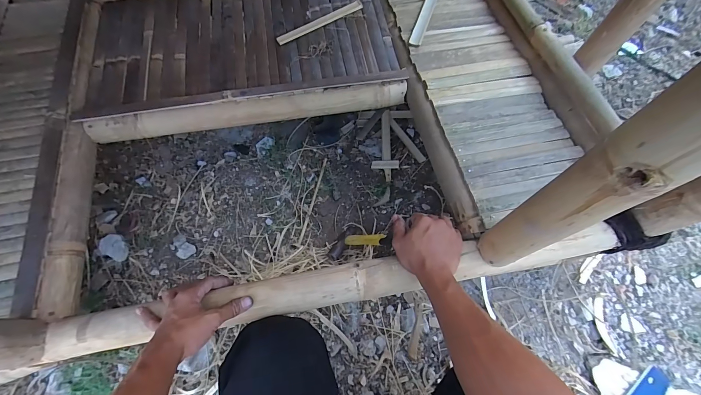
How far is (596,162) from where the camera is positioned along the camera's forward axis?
0.264m

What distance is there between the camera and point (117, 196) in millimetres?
838

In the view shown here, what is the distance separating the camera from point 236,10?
2.602ft

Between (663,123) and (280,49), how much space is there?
2.340 ft

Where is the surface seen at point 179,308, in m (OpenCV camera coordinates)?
(-0.236, 0.153, 0.423)

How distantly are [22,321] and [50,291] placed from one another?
0.181ft

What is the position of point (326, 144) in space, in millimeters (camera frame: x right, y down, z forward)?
(-71, -154, 893)

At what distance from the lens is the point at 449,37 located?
0.739 m

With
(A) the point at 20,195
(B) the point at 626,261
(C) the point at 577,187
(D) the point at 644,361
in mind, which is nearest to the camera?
(C) the point at 577,187

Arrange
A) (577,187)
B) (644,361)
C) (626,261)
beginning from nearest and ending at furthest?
(577,187), (644,361), (626,261)

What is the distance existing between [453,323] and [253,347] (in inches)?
10.58

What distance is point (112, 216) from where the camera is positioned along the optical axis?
80.9 centimetres

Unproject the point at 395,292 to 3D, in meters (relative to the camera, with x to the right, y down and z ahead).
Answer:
(0.072, 0.152, 0.491)

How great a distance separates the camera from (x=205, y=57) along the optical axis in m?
0.720

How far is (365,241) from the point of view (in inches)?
26.57

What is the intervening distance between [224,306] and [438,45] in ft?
2.312

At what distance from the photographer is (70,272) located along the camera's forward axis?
53.7 centimetres

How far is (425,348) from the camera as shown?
2.152 feet

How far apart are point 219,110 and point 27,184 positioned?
1.203ft

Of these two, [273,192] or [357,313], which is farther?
[273,192]

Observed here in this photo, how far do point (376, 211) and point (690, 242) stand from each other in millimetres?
766

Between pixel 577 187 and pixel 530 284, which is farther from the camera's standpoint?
pixel 530 284

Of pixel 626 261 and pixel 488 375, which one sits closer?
pixel 488 375
